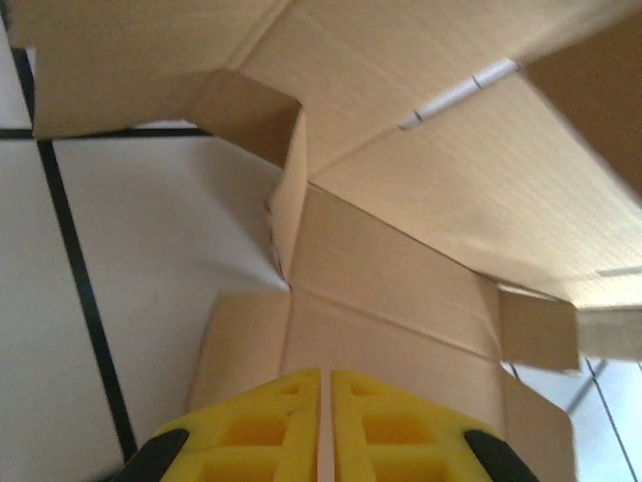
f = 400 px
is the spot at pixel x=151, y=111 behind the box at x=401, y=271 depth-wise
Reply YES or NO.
NO

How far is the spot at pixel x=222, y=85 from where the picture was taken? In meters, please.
0.127 meters

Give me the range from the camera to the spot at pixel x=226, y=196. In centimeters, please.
15.0 centimeters

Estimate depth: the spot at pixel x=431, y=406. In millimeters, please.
71 millimeters

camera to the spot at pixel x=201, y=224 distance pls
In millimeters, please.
141 millimeters

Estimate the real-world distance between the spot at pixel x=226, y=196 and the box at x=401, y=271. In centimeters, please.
9.4 centimeters

